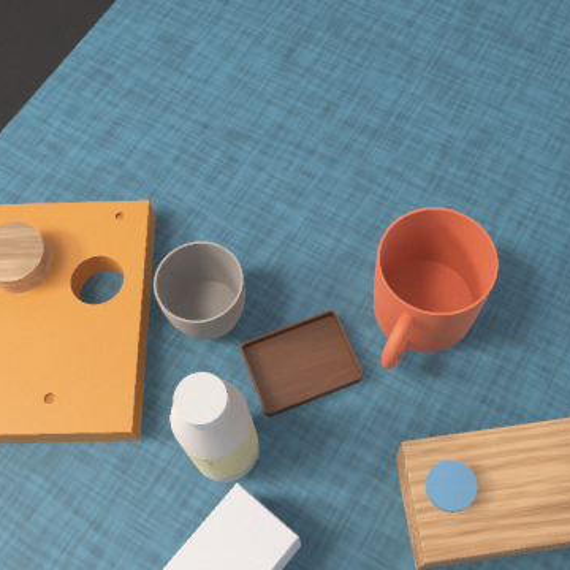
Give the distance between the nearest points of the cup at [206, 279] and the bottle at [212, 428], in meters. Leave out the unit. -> 0.05
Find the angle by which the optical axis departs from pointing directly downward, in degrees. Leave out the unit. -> 25
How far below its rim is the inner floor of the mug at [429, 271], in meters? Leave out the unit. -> 0.07
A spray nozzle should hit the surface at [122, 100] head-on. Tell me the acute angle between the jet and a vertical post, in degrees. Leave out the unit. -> 0
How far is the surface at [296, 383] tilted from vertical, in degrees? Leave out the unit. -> 90
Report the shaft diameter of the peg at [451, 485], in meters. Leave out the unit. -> 0.03
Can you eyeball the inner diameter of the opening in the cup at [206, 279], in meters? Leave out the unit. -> 0.06
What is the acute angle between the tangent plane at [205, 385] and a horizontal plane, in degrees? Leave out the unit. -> 0
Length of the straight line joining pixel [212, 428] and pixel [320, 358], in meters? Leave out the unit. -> 0.14
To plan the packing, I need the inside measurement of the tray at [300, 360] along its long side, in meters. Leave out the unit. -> 0.07
